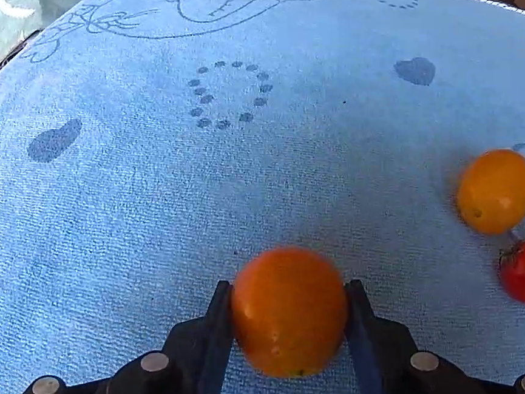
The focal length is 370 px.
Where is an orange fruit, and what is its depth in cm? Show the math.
Pixel: (287, 311)
Edges: (229, 313), (348, 313)
Apparent span = 348 - 229 = 119 px
Real span ≈ 3.5 cm
Distance = focal length · real span / apparent span = 370 · 3.5 / 119 = 10.9 cm
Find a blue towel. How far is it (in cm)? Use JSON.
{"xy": [172, 172], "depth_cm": 17.0}
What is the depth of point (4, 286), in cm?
12.3
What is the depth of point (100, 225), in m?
0.148
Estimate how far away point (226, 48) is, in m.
0.245
